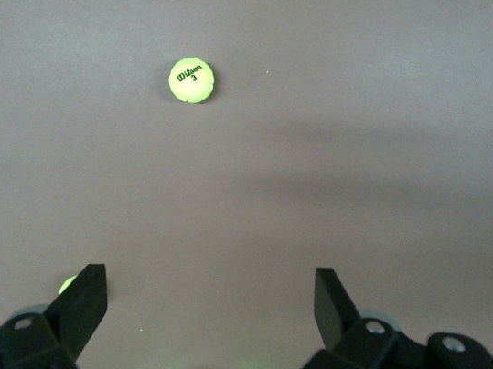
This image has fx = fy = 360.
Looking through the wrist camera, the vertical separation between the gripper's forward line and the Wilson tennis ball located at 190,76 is 14.4cm up.
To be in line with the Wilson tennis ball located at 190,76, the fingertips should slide 5.3cm to the left.
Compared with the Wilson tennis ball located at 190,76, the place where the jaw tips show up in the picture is lower.
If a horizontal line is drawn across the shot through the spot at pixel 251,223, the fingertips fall below it.
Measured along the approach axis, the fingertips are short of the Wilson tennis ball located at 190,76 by 37.3cm.
